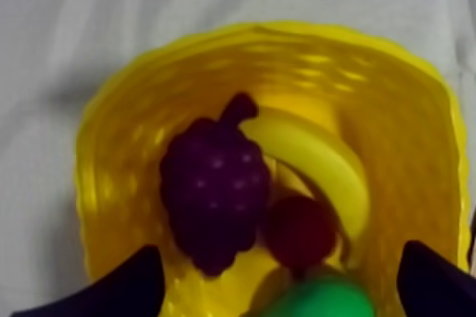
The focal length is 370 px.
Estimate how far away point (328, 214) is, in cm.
24.4
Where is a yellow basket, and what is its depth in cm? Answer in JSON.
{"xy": [415, 125], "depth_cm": 19.4}
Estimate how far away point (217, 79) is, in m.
0.209
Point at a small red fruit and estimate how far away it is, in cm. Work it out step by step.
Position in the image: (302, 231)
Endpoints: (272, 207), (327, 256)
Span in the image = sqrt((327 - 272)^2 + (256 - 207)^2) = 74 px
True span: about 5.0 cm
Depth = focal length * true span / span in the image = 370 * 5.0 / 74 = 25.0 cm
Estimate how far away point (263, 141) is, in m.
0.246
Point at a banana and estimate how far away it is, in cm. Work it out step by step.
Position in the image: (327, 168)
Endpoints: (264, 109), (369, 211)
Span in the image = sqrt((369 - 264)^2 + (211 - 109)^2) = 146 px
True span: about 9.9 cm
Depth = focal length * true span / span in the image = 370 * 9.9 / 146 = 25.1 cm
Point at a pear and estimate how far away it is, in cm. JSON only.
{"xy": [321, 305], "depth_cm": 22.0}
